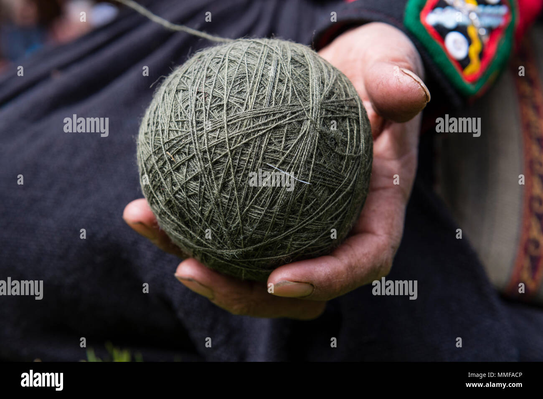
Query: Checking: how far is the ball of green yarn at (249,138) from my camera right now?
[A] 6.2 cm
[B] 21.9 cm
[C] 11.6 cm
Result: B
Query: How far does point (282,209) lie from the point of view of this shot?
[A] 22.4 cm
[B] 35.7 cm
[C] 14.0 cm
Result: A
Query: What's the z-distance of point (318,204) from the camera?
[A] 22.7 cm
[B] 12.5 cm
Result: A
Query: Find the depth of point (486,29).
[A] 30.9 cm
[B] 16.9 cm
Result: A
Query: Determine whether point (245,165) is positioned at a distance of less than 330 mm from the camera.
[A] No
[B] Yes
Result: B
